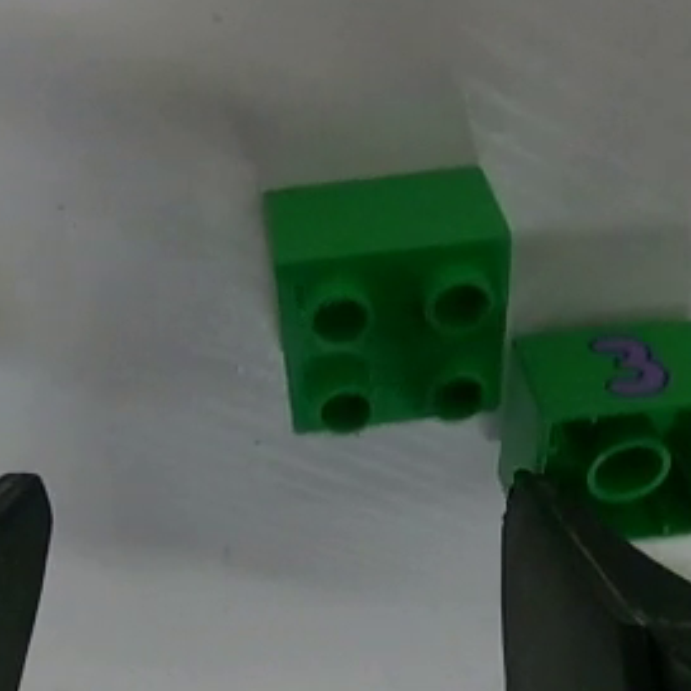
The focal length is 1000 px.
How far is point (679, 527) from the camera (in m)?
0.162
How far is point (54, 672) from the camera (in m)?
0.214
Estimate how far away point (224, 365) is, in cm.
16.2
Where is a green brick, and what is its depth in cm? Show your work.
Location: (385, 294)
Opposite edges: (380, 178), (411, 421)
Apparent span = sqrt((411 - 380)**2 + (421 - 178)**2) = 245 px
Actual span ~ 3.5 cm
Depth = focal length * actual span / apparent span = 1000 * 3.5 / 245 = 14.3 cm
